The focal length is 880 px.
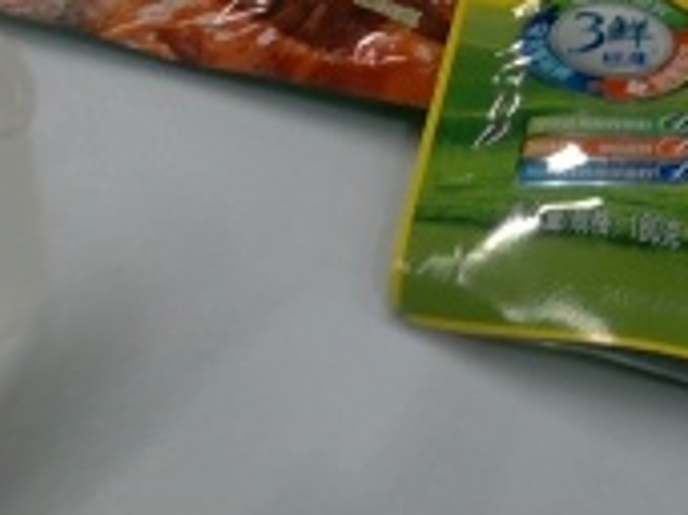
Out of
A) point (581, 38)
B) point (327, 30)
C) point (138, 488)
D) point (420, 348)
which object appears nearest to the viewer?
point (138, 488)

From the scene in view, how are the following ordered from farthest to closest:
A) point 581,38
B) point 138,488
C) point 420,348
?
point 581,38
point 420,348
point 138,488

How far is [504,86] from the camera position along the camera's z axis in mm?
203

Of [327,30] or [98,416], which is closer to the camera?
[98,416]

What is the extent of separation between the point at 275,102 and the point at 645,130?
3.48 inches

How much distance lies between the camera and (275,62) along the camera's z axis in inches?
8.76

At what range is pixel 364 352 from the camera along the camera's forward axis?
0.584ft

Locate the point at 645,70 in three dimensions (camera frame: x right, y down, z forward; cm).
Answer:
(6.6, -4.1, 20.2)

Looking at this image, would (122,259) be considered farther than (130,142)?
No

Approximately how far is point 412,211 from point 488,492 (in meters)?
0.061

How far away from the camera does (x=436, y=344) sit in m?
0.181

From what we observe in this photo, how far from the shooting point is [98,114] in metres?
0.218

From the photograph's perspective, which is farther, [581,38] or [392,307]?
[581,38]

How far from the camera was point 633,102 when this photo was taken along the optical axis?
0.196 meters

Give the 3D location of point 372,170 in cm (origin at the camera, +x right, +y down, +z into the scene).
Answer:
(0.6, -2.0, 21.1)

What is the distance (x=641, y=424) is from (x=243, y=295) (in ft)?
0.276

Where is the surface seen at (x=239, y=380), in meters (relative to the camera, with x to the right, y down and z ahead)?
(-0.021, 0.025, 0.172)

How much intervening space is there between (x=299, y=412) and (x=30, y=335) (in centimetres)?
5.8

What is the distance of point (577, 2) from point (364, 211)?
0.239ft

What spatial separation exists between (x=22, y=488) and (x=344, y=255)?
3.27 inches

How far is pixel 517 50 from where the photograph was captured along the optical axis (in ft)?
0.689

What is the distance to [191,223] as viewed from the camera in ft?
0.647

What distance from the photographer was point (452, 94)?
205 mm
